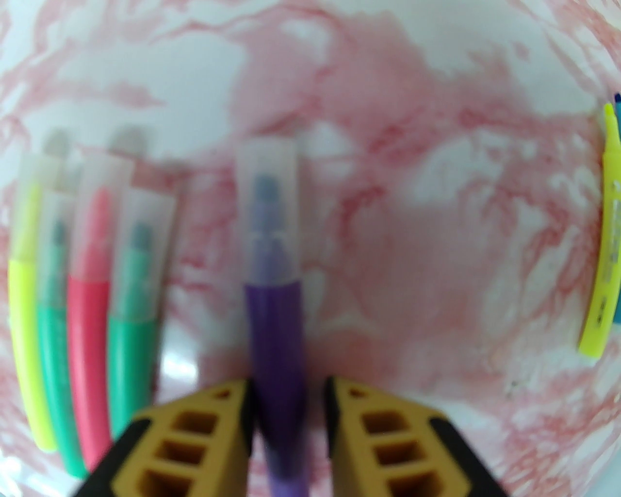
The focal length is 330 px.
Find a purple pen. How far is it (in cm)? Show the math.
Pixel: (266, 161)
Endpoints: (248, 318), (301, 316)
Span in the image = √((301 - 248)² + (318 - 316)²) = 53 px
Actual span ≈ 1.4 cm
Depth = focal length × actual span / span in the image = 330 × 1.4 / 53 = 8.7 cm
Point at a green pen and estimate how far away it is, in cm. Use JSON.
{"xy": [147, 213], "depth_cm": 8.3}
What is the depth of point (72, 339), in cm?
7.8
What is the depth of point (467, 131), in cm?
8.7
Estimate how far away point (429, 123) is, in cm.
8.6
